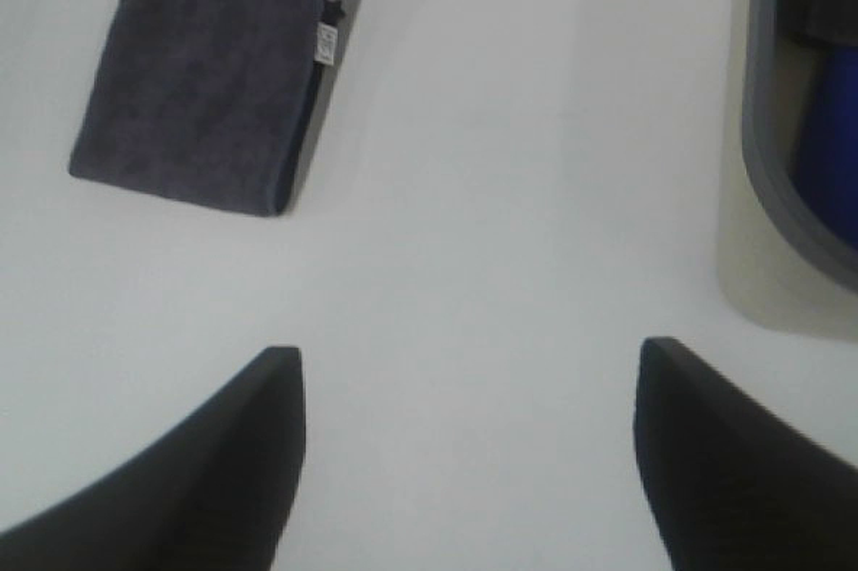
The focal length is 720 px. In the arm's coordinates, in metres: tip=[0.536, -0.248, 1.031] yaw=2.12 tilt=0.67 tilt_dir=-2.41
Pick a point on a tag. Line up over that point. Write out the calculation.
Tag: at (326, 42)
Going straight down, the gripper lands at: (527, 416)
Offset right in the picture ≈ -0.122 m
Offset up in the picture ≈ 0.232 m
Picture right, in the arm's axes = (cos(yaw), sin(yaw)) = (cos(2.12), sin(2.12)) = (-0.522, 0.853)
Picture up, in the arm's axes = (-sin(yaw), cos(yaw)) = (-0.853, -0.522)
Move = offset right × picture right + offset up × picture up = -0.122 × (-0.522, 0.853) + 0.232 × (-0.853, -0.522) = (-0.134, -0.225) m
New position = tip + move = (0.536, -0.248) + (-0.134, -0.225) = (0.402, -0.473) m
Distance to move = √((-0.134)² + (-0.225)²) = 0.262 m
Lined up before moving (within 0.02 m)? 0.262 ≥ 0.02, so no
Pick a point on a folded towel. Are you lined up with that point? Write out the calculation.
Folded towel: at (196, 80)
Going straight down, the gripper lands at: (527, 416)
Offset right in the picture ≈ -0.209 m
Offset up in the picture ≈ 0.212 m
Picture right, in the arm's axes = (cos(yaw), sin(yaw)) = (cos(2.12), sin(2.12)) = (-0.522, 0.853)
Picture up, in the arm's axes = (-sin(yaw), cos(yaw)) = (-0.853, -0.522)
Move = offset right × picture right + offset up × picture up = -0.209 × (-0.522, 0.853) + 0.212 × (-0.853, -0.522) = (-0.072, -0.289) m
New position = tip + move = (0.536, -0.248) + (-0.072, -0.289) = (0.464, -0.537) m
Distance to move = √((-0.072)² + (-0.289)²) = 0.298 m
Lined up (within 0.02 m)? 0.298 ≥ 0.02, so no
